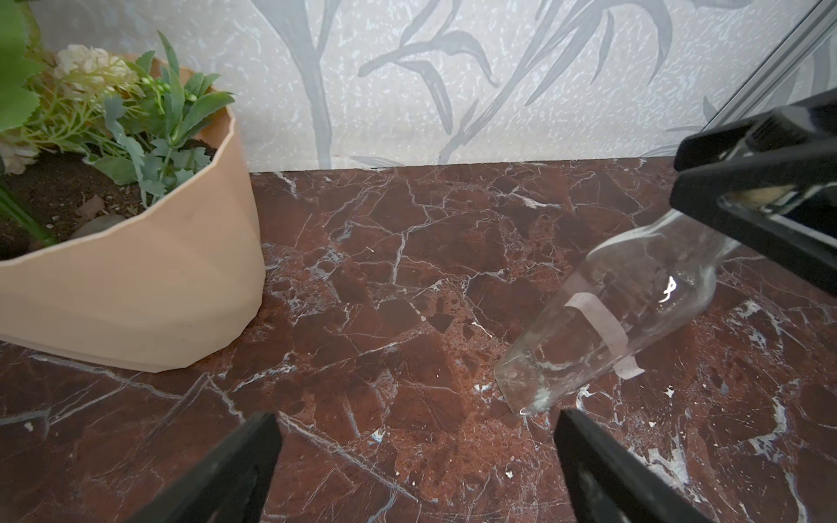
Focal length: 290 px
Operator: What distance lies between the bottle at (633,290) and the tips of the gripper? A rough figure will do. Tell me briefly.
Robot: My estimate: 13 centimeters.
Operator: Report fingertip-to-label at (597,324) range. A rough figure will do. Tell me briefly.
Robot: 13 centimeters.
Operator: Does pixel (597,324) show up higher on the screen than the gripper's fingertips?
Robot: Yes.
